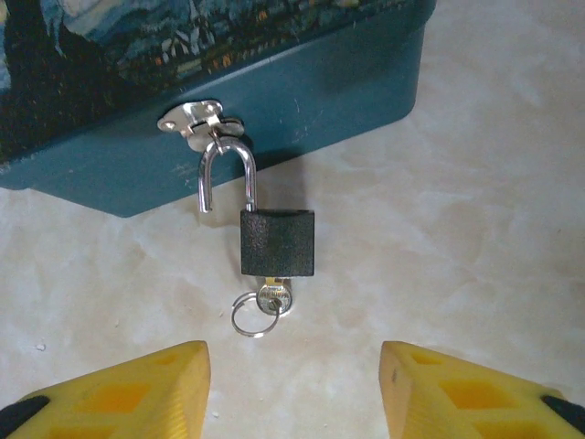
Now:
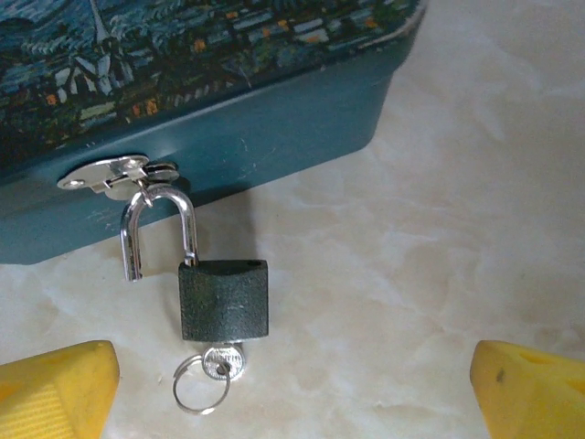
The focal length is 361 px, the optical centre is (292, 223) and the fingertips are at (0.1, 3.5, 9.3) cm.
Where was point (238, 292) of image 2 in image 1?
[288, 233]
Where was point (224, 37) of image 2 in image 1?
[280, 8]
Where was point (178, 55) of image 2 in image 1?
[247, 23]
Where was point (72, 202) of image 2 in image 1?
[163, 152]
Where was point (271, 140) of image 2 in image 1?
[319, 102]
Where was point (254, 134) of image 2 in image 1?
[304, 94]
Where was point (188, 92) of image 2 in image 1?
[253, 48]
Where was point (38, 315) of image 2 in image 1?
[130, 257]
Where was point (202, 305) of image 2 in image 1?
[258, 243]
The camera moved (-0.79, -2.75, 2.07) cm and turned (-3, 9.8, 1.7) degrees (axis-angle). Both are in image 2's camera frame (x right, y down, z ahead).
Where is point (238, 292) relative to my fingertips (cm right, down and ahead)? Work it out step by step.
Match in image 1: (288, 233)
Lens distortion: small
Without the rotation = (288, 233) rotated by (3, -9.8, -1.7) degrees = (226, 215)
Shift in y = 215 - 292 = -77 px
Pixels from centre = 215 - 223 = -8 px
Depth = (focal length * move down - pixels from centre * move ahead) / shift = (361 * (-2.75) - (-8) * 2.07) / (-77) = (-992.75 - (-16.56)) / (-77) = -976.19 / (-77) = 12.7 cm
Right of the camera = (x - centre x) * depth / focal length = (238 - 292) * 12.7 / 361 = -1.9 cm
Down from the camera = (y - centre y) * depth / focal length = (292 - 223) * 12.7 / 361 = 2.4 cm
Offset = (right, down, depth) - fingertips = (-1.9, 2.4, 12.7) - (0.1, 3.5, 9.3) = (-2.0, -1.1, 3.4) cm
Would closing now pinch that exact spot? no
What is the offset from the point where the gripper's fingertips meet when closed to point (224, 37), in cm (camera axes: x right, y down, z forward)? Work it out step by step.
Match in image 1: (280, 8)
Lens distortion: small
Without the rotation = (280, 8) rotated by (3, -9.8, -1.7) degrees = (209, -22)
Shift in y = -22 - 37 = -59 px
Pixels from centre = -22 - 223 = -245 px
Depth = (focal length * move down - pixels from centre * move ahead) / shift = (361 * (-2.75) - (-245) * 2.07) / (-59) = (-992.75 - (-507.15)) / (-59) = -485.6 / (-59) = 8.2 cm
Right of the camera = (x - centre x) * depth / focal length = (224 - 292) * 8.2 / 361 = -1.5 cm
Down from the camera = (y - centre y) * depth / focal length = (37 - 223) * 8.2 / 361 = -4.2 cm
Offset = (right, down, depth) - fingertips = (-1.5, -4.2, 8.2) - (0.1, 3.5, 9.3) = (-1.6, -7.7, -1.1) cm
Would closing now pinch that exact spot? no
